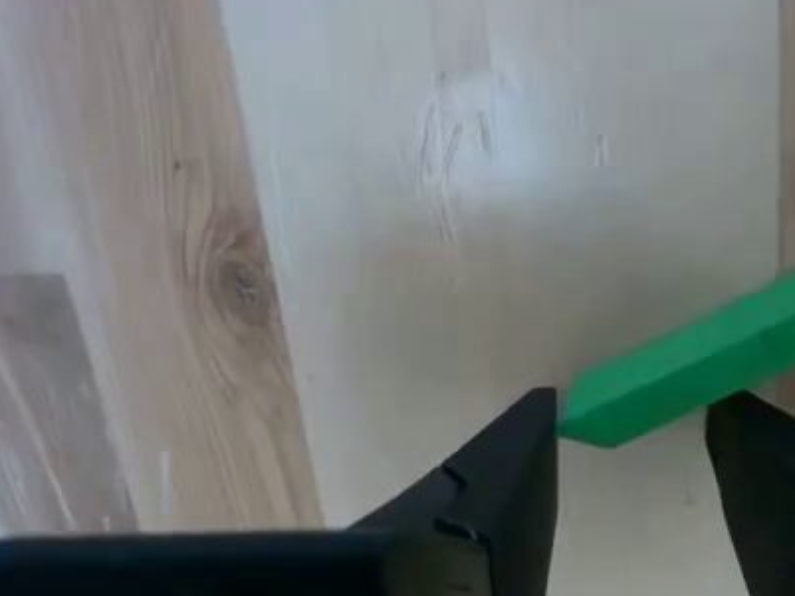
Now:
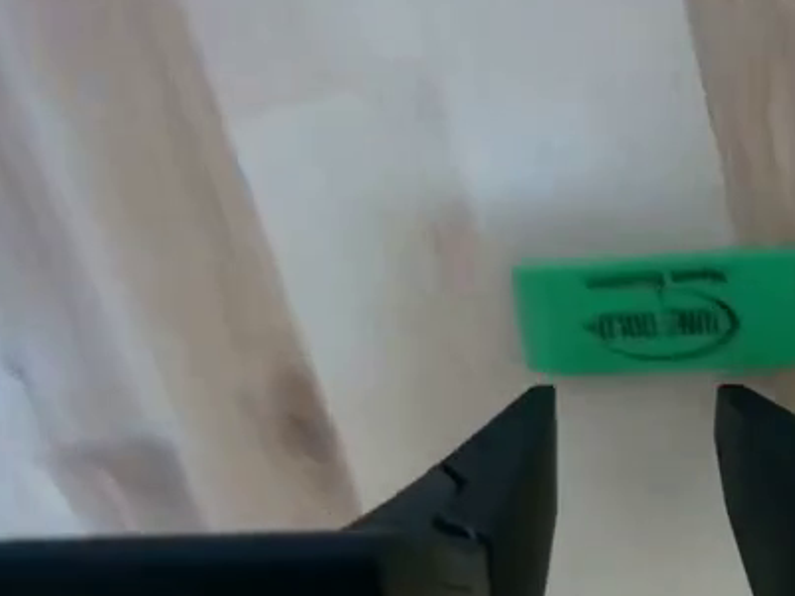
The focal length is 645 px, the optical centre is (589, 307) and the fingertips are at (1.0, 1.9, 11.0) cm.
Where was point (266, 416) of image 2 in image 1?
[195, 261]
